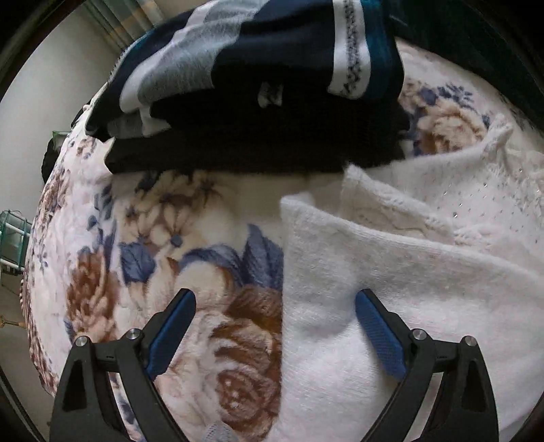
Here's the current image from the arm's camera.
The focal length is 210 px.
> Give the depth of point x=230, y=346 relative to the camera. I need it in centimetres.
approx. 12.5 cm
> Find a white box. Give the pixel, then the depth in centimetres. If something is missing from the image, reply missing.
missing
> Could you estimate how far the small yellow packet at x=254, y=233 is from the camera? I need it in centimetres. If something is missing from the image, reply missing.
missing
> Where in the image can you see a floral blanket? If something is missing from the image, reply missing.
x=143, y=258
